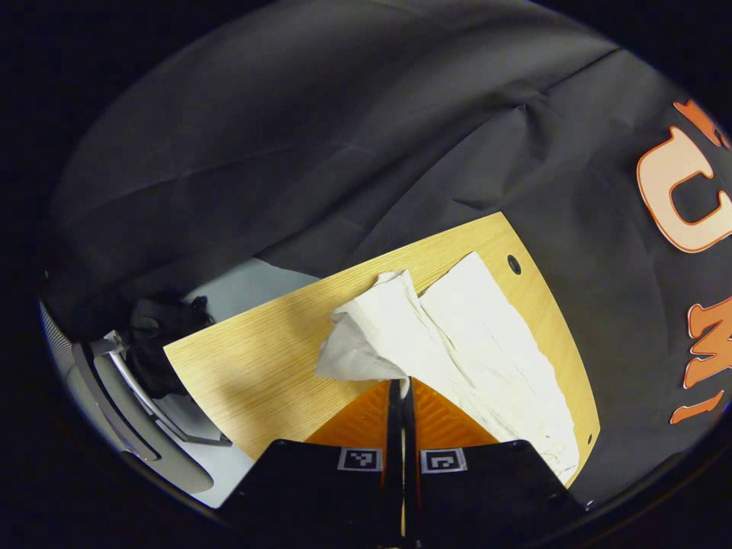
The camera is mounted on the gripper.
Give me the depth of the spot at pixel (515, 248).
547 mm
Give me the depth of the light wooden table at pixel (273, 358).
201 mm
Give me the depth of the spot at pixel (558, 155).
360 mm
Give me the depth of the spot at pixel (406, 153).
500 mm
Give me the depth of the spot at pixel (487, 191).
511 mm
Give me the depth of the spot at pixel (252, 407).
169 mm
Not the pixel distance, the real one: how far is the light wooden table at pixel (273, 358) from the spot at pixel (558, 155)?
683 mm
